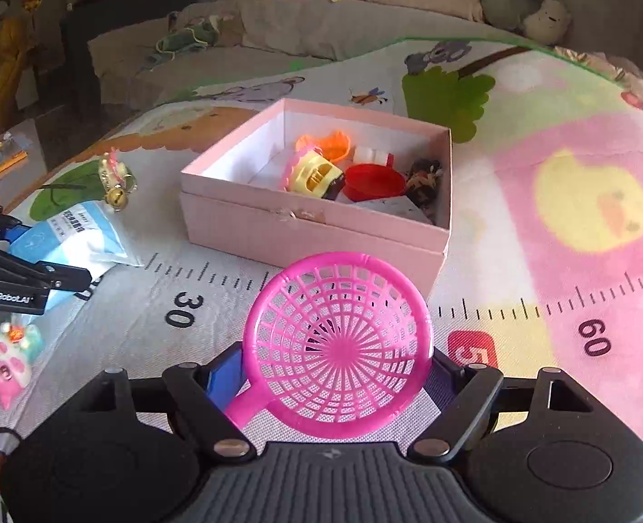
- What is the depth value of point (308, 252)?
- Around 9.4 in.
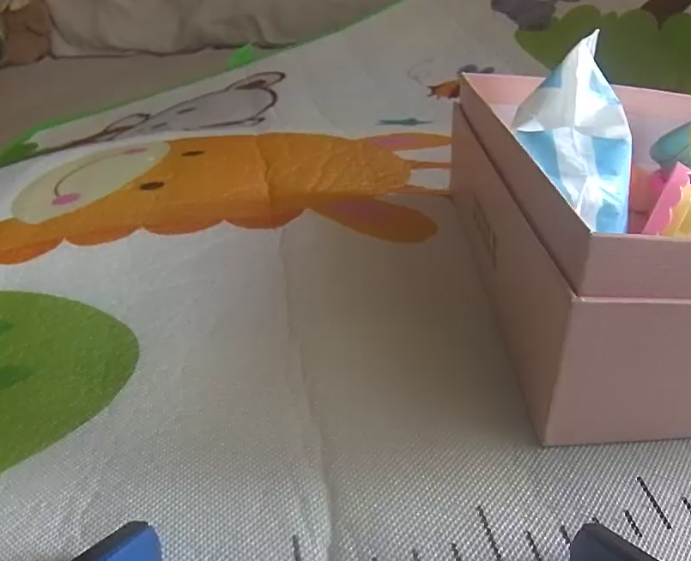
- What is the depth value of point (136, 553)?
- Around 4.8 in.
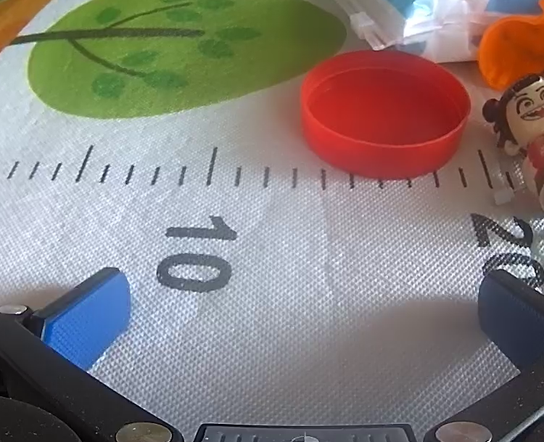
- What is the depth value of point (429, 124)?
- Around 7.8 in.
